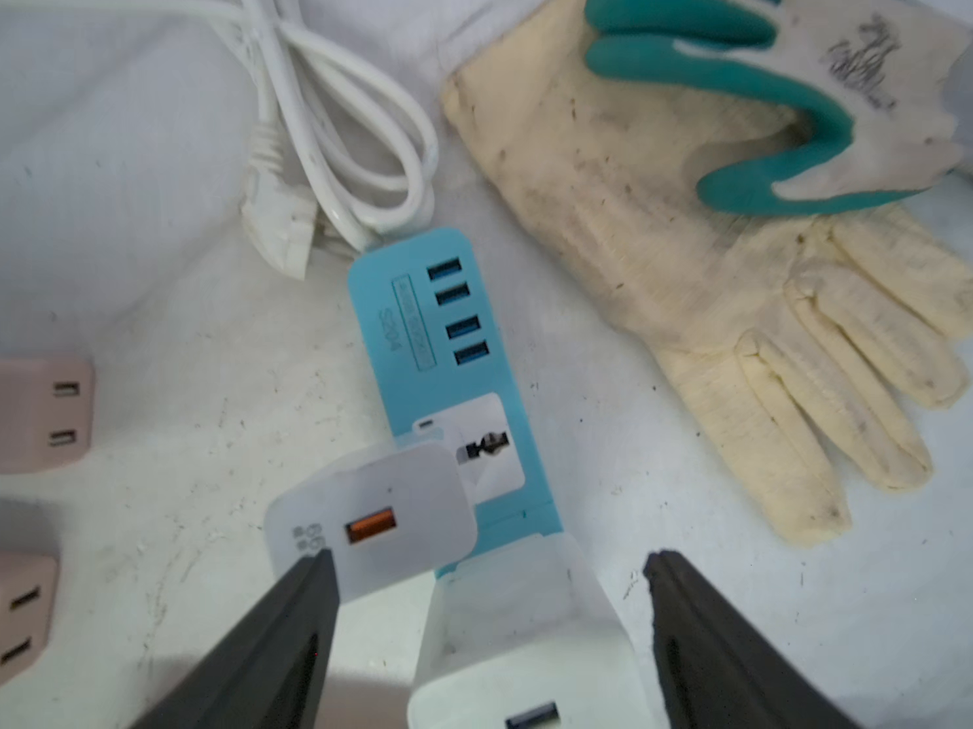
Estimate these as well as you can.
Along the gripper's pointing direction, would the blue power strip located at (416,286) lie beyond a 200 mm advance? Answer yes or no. no
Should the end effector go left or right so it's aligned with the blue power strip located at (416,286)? left
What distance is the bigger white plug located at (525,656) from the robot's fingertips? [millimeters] 23
